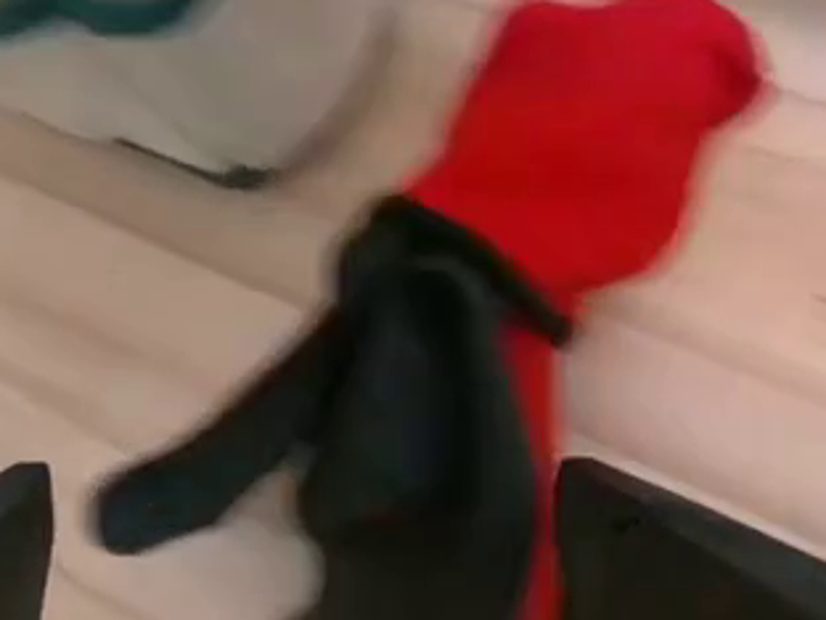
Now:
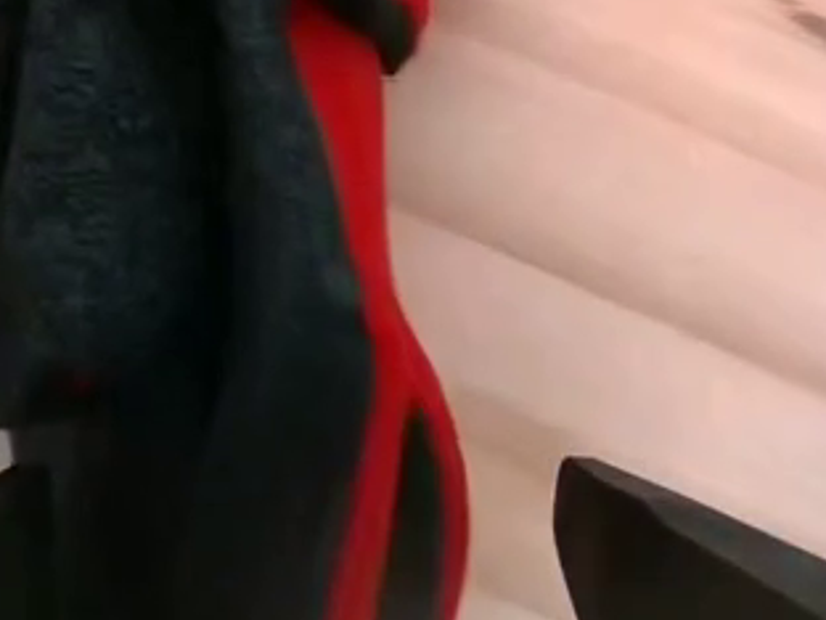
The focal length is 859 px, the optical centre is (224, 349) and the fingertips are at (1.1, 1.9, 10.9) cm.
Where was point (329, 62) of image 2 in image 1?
[523, 347]
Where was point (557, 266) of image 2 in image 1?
[682, 473]
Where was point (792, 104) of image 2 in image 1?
out of view
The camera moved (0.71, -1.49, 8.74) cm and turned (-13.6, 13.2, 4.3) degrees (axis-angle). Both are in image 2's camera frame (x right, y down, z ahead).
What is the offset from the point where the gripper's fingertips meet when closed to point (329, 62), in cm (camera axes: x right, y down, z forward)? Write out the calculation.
In image 1: (523, 347)
Lens distortion: small
Corrected for the turn = (523, 347) rotated by (13.6, -13.2, -4.3) degrees = (311, 129)
Shift in y = 129 - 62 = 67 px
Pixels from centre = 129 - 349 = -220 px
Depth = (focal length * move down - pixels from centre * move ahead) / shift = (859 * (-1.49) - (-220) * 8.74) / 67 = (-1279.91 - (-1922.8)) / 67 = 642.89 / 67 = 9.6 cm
Right of the camera = (x - centre x) * depth / focal length = (329 - 224) * 9.6 / 859 = 1.2 cm
Down from the camera = (y - centre y) * depth / focal length = (62 - 349) * 9.6 / 859 = -3.2 cm
From the fingertips = (right, down, depth) - fingertips = (1.2, -3.2, 9.6) - (1.1, 1.9, 10.9) = (0.1, -5.1, -1.3) cm
Between the fingers? no
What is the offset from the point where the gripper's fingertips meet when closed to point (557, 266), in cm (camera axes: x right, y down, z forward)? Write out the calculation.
In image 1: (682, 473)
Lens distortion: small
Corrected for the turn = (682, 473) rotated by (13.6, -13.2, -4.3) degrees = (451, 241)
Shift in x = 451 - 557 = -106 px
Pixels from centre = 451 - 224 = 227 px
Depth = (focal length * move right - pixels from centre * move ahead) / shift = (859 * 0.71 - 227 * 8.74) / (-106) = (609.89 - 1983.98) / (-106) = -1374.09 / (-106) = 13.0 cm
Right of the camera = (x - centre x) * depth / focal length = (557 - 224) * 13.0 / 859 = 5.0 cm
Down from the camera = (y - centre y) * depth / focal length = (266 - 349) * 13.0 / 859 = -1.3 cm
From the fingertips = (right, down, depth) - fingertips = (5.0, -1.3, 13.0) - (1.1, 1.9, 10.9) = (3.9, -3.2, 2.1) cm
Between the fingers? no
